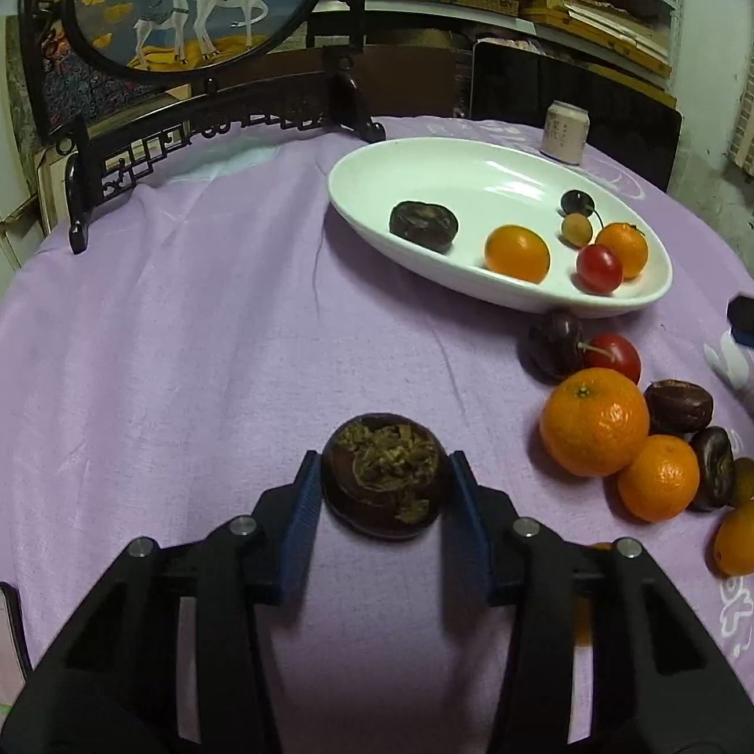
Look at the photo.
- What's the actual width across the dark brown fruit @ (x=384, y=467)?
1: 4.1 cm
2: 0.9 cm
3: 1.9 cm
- 1: 4.1 cm
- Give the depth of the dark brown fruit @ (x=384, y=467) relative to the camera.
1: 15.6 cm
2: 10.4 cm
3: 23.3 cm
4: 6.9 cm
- 2: 10.4 cm
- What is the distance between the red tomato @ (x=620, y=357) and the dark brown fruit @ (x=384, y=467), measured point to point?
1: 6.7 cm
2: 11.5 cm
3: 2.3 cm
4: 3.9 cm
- 2: 11.5 cm
